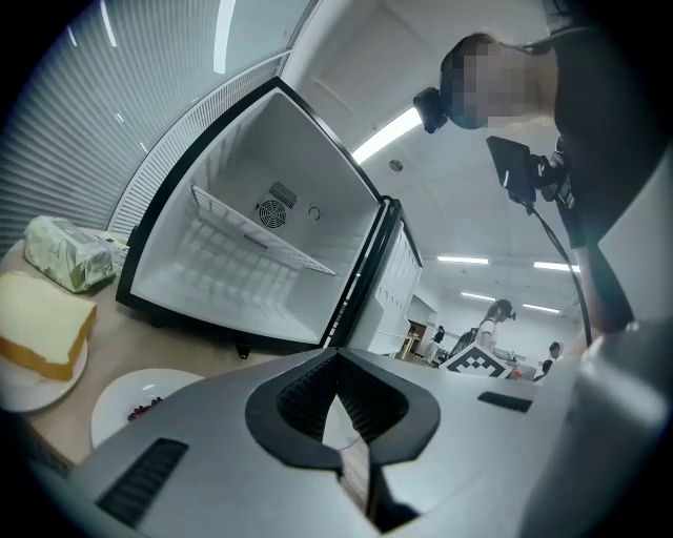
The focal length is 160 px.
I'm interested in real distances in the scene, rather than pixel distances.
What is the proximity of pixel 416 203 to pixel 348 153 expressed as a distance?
137.40 inches

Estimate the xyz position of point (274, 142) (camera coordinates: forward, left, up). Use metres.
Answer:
(0.316, 0.153, 0.321)

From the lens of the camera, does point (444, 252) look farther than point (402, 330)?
Yes

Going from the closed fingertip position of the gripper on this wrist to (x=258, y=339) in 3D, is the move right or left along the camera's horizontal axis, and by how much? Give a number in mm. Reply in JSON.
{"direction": "left", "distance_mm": 157}

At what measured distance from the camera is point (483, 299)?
4.579 metres

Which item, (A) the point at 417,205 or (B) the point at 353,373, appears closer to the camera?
(B) the point at 353,373

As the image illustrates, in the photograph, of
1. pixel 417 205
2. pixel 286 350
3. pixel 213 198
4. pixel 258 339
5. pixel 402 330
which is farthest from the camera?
pixel 417 205

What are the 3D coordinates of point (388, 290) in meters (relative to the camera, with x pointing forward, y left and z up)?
(0.493, -0.165, -0.061)

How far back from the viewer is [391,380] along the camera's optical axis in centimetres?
6.4

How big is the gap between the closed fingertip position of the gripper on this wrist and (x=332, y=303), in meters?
0.284

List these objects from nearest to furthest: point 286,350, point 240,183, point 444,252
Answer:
point 286,350 → point 240,183 → point 444,252

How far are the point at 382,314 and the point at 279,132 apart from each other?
0.493 m

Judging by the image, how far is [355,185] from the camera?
39.1 centimetres

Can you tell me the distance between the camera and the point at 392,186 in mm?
3003

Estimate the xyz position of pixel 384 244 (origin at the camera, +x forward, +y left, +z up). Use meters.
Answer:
(0.396, -0.122, 0.070)

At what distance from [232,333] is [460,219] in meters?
4.111

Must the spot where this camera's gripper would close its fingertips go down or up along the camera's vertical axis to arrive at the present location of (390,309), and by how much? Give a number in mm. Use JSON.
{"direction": "down", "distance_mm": 81}

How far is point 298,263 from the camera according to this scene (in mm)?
532

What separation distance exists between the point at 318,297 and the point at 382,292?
190 mm

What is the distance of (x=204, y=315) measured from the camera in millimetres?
208

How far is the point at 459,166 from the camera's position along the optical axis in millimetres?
1991

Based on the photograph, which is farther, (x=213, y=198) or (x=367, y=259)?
(x=367, y=259)

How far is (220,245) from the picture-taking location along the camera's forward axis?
1.194 ft

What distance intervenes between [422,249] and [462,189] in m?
2.288

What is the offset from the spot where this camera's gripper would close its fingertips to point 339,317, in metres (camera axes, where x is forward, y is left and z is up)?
(0.283, 0.002, -0.064)

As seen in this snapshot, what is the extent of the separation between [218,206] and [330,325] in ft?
1.149

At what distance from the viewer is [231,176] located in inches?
13.42
